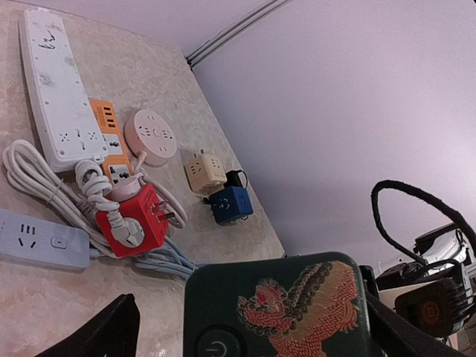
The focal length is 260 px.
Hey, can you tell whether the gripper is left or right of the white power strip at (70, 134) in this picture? right
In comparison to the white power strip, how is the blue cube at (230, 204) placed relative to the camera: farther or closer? farther
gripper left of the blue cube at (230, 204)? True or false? false
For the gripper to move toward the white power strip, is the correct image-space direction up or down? up
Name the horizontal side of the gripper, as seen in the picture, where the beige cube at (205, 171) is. left
